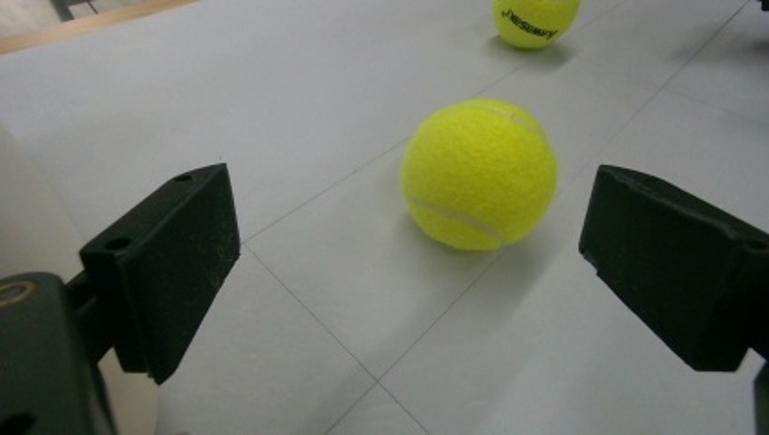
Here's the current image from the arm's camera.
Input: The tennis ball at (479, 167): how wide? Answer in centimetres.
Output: ~6 centimetres.
